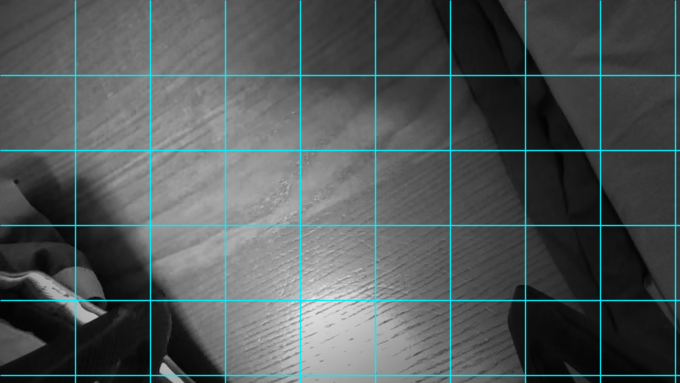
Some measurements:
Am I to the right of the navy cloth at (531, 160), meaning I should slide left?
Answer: nope
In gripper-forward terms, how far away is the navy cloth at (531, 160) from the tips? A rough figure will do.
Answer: approximately 114mm
